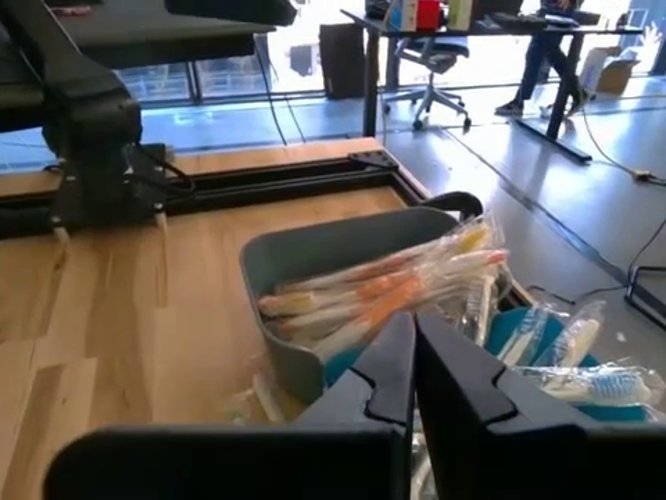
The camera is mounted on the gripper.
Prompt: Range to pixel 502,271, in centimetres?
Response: Roughly 35.4 cm from the viewpoint.

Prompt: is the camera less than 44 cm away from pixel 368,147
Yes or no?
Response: no

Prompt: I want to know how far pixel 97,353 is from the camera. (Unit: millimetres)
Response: Close to 398 mm.

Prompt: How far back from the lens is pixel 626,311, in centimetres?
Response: Somewhere near 162.8 cm.

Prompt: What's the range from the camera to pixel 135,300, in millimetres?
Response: The depth is 452 mm.

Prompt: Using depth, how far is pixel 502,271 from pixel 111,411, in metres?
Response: 0.320 m or so.

